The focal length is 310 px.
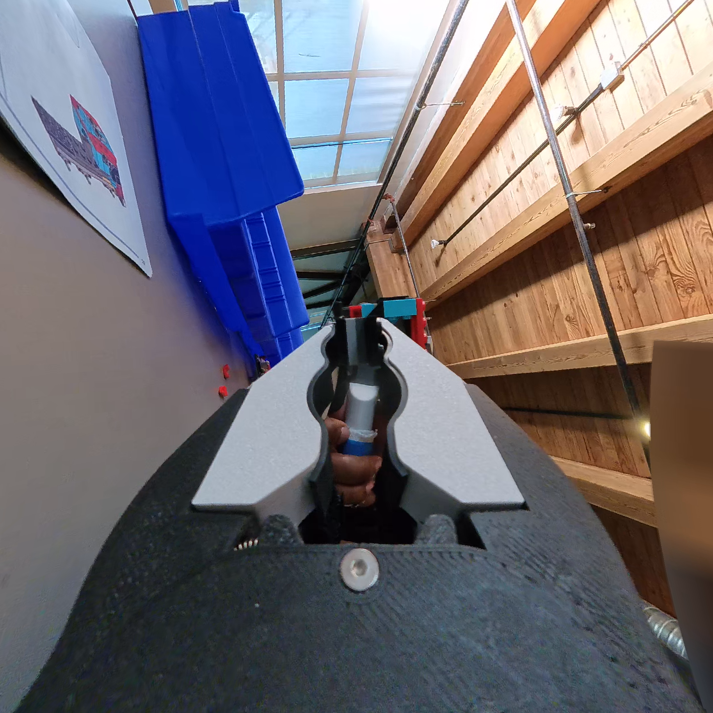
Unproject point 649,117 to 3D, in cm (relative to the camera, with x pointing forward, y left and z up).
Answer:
(176.9, -165.2, 134.9)

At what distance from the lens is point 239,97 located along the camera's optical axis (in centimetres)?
27.7

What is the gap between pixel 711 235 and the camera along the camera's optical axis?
72.94 inches

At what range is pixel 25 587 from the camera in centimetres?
6.4

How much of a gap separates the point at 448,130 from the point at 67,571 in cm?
456.9

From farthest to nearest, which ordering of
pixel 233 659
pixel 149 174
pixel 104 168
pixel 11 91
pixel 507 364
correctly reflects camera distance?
pixel 507 364 > pixel 149 174 > pixel 104 168 > pixel 11 91 > pixel 233 659

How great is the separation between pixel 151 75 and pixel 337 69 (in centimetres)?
352.6

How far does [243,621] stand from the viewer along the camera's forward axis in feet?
0.15

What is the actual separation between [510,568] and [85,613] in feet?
0.22

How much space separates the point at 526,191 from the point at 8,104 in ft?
12.25

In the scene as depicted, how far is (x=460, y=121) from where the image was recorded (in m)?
3.51

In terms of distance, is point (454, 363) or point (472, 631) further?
point (454, 363)

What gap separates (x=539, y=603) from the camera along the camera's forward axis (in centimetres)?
4.6

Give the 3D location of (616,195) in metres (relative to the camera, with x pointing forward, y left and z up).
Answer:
(2.284, -1.894, 1.174)

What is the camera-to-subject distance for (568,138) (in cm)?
253.0

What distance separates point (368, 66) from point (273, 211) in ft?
11.40

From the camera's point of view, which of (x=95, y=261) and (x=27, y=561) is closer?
(x=27, y=561)

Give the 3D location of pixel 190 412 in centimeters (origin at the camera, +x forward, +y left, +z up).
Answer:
(18.6, 9.8, -3.3)

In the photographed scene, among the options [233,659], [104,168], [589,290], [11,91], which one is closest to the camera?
[233,659]

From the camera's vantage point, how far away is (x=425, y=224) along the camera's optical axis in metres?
4.89

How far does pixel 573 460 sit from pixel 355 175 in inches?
174.15

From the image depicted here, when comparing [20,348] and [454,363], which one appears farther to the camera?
[454,363]

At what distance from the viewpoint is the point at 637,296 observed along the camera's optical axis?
230.6cm
